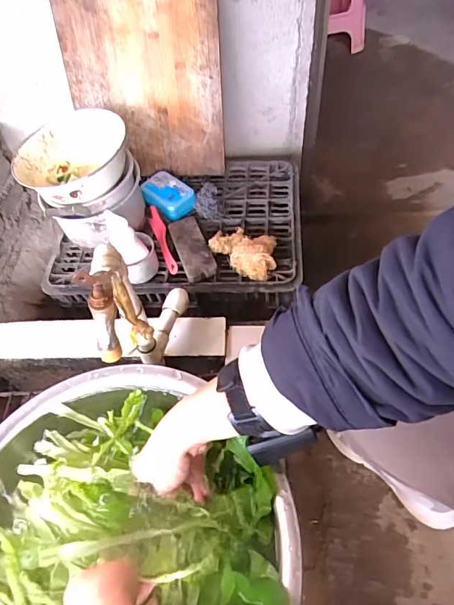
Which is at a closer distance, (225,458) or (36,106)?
(225,458)

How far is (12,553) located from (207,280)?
0.47 m

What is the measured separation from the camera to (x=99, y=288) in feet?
1.21

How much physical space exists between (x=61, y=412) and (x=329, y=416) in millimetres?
347

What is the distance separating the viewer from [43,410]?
0.52m

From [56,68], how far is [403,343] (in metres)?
0.87

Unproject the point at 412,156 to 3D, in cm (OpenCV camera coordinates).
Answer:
(59.0, -46.7, 134.5)

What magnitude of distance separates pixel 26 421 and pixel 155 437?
0.19 meters

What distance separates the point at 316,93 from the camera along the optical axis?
101.2cm

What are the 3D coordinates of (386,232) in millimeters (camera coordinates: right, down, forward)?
(452, -200, 1205)

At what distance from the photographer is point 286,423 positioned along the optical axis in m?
0.38

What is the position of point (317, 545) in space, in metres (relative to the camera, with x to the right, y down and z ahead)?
(0.156, 0.422, 0.757)

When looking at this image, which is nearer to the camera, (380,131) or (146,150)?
(146,150)

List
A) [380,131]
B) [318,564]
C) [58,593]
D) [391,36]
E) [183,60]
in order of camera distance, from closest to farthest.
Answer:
[58,593] < [318,564] < [183,60] < [380,131] < [391,36]

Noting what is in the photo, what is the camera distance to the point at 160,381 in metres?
0.53

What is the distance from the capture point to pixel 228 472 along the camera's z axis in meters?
0.49

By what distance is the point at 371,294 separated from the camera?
12.10 inches

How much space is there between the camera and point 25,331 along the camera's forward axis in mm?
742

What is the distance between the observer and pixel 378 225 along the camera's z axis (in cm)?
121.0

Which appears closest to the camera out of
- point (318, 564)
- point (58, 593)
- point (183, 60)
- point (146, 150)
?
point (58, 593)

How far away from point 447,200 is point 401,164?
206 millimetres

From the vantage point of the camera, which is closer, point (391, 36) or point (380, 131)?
point (380, 131)

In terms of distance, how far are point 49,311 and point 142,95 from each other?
1.814 feet
